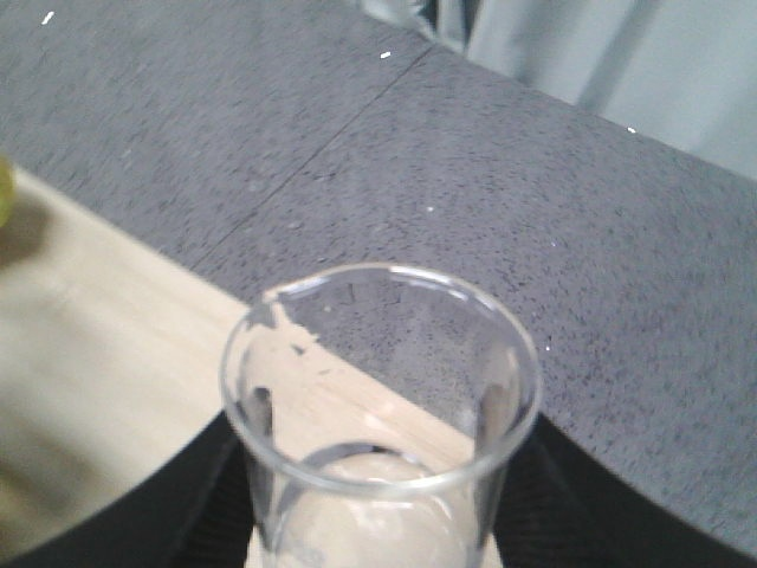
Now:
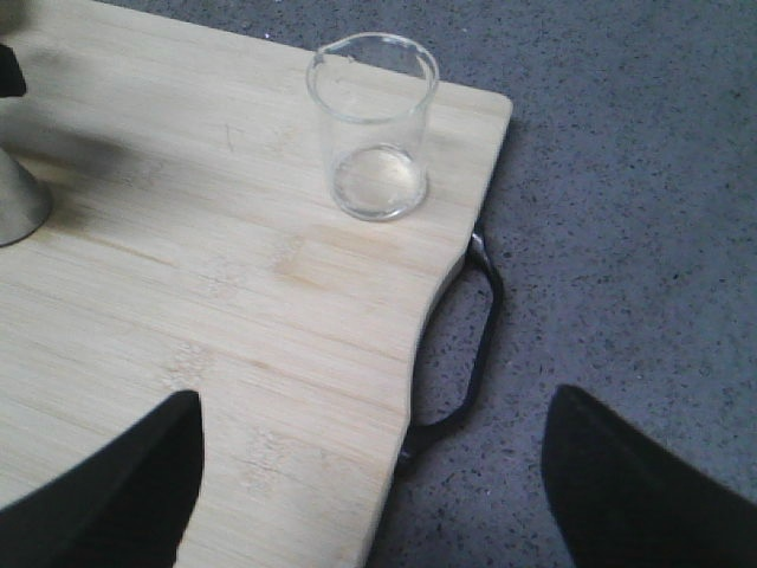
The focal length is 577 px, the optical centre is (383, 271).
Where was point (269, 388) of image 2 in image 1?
out of view
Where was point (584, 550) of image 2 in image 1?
on the gripper
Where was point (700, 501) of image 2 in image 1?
on the gripper
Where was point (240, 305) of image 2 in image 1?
out of view
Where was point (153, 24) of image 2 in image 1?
[179, 283]
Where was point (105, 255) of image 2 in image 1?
out of view
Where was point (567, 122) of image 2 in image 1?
hidden
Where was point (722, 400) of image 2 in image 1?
out of view
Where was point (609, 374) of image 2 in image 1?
out of view
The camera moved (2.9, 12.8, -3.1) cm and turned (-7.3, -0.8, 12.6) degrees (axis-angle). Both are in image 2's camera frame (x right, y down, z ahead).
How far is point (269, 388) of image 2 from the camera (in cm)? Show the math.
In image 1: out of view, so can't triangulate
Estimated depth ≈ 20.8 cm
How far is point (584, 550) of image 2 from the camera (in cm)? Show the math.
In image 1: it moves with the camera, so can't triangulate
Estimated depth ≈ 10.0 cm
